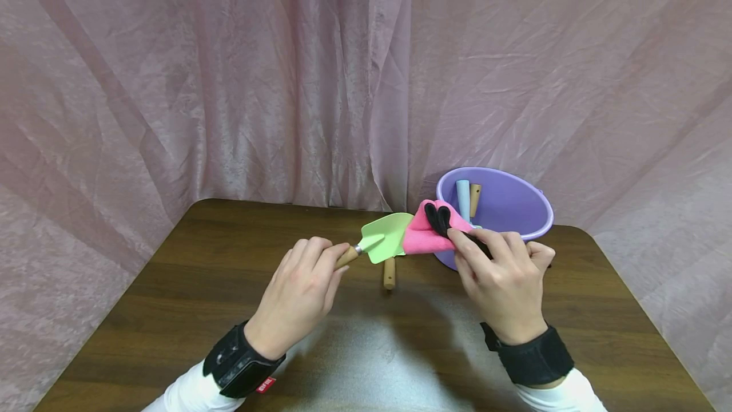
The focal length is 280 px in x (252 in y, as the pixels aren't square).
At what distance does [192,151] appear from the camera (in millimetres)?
577

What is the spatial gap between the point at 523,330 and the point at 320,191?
1.612 ft

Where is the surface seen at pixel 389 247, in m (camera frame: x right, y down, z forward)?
(0.029, 0.070, 0.405)

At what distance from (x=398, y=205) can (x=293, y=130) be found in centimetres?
31.0

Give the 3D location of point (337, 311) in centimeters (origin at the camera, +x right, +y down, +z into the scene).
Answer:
(-6.0, 22.0, 51.4)

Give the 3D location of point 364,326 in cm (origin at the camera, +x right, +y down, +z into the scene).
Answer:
(-1.0, 24.0, 48.9)

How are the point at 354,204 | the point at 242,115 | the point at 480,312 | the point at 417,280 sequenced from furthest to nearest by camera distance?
1. the point at 354,204
2. the point at 417,280
3. the point at 242,115
4. the point at 480,312

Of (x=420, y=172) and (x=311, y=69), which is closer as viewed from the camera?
(x=311, y=69)

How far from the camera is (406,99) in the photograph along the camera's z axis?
0.47 m

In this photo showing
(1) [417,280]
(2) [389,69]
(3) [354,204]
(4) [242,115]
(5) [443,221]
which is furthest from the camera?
(3) [354,204]

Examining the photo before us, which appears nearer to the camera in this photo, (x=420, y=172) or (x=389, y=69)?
(x=389, y=69)

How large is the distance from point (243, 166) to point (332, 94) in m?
0.28

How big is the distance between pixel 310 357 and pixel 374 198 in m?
0.39

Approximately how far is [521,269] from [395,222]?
0.17 meters

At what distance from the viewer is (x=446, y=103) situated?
47.2 centimetres

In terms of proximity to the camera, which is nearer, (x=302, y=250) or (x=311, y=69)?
(x=302, y=250)

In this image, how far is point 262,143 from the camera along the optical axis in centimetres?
57.6

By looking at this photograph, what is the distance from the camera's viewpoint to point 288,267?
0.33 meters

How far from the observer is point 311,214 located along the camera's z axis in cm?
69.8

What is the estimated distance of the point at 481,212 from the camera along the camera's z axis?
637 mm

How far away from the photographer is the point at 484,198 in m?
0.60

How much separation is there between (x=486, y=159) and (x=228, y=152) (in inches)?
20.64

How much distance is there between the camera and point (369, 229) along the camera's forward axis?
391 millimetres
